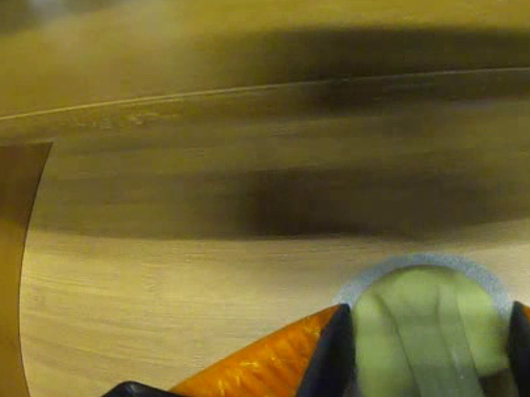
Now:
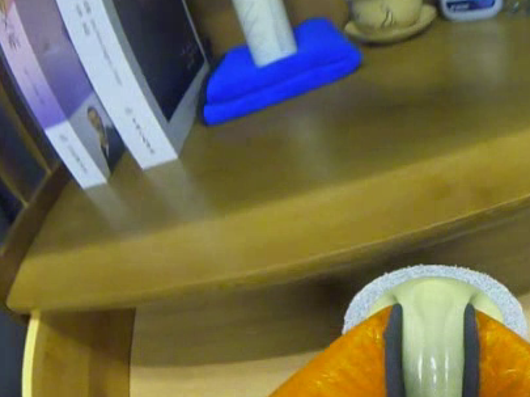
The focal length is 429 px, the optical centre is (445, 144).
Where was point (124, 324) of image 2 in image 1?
[31, 167]
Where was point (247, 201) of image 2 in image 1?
out of view
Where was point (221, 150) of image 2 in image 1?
out of view
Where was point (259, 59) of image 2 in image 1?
out of view
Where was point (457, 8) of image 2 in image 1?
out of view
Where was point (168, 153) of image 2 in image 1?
out of view
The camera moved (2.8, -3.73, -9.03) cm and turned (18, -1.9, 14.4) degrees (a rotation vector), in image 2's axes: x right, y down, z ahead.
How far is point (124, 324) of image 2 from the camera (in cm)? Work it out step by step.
In image 1: (31, 167)
Lens distortion: too large to triangulate
Depth by eye ≈ 24.3 cm
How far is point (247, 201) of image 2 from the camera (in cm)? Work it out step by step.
In image 1: out of view, so can't triangulate
Depth by eye ≈ 21.8 cm
